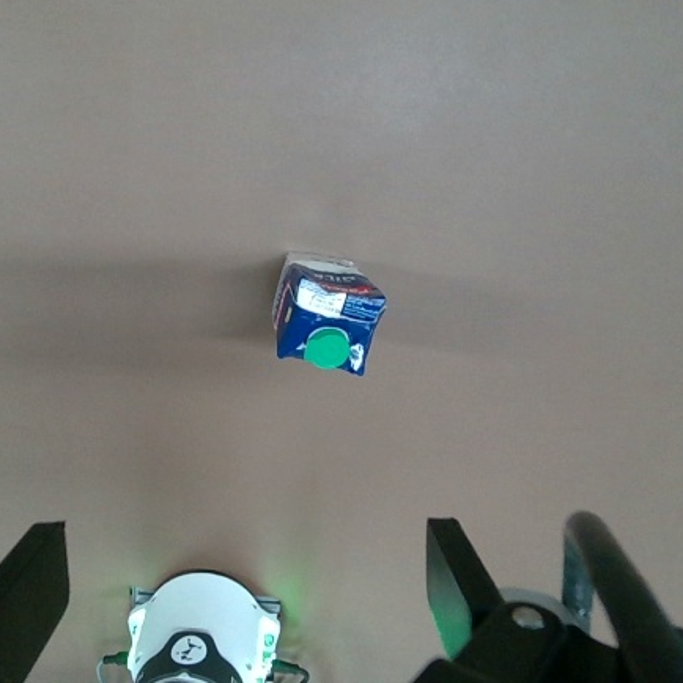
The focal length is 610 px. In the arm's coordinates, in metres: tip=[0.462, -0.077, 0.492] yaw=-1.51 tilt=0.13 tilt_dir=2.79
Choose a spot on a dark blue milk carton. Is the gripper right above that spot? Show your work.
Dark blue milk carton: pixel (326, 306)
Where the gripper would land: (291, 282)
Offset right in the picture ~ 0.028 m
Offset up in the picture ~ -0.007 m
Picture right, in the arm's axes = (cos(yaw), sin(yaw)) = (cos(-1.51), sin(-1.51)) = (0.061, -0.998)
Picture up, in the arm's axes = (-sin(yaw), cos(yaw)) = (0.998, 0.061)
Move = offset right * picture right + offset up * picture up = 0.028 * (0.061, -0.998) + (-0.007) * (0.998, 0.061) = (-0.005, -0.028) m
New position = tip + move = (0.462, -0.077) + (-0.005, -0.028) = (0.457, -0.105) m
Distance to move = sqrt((-0.005)**2 + (-0.028)**2) = 0.028 m
Lined up (within 0.02 m)? 0.028 >= 0.02, so no
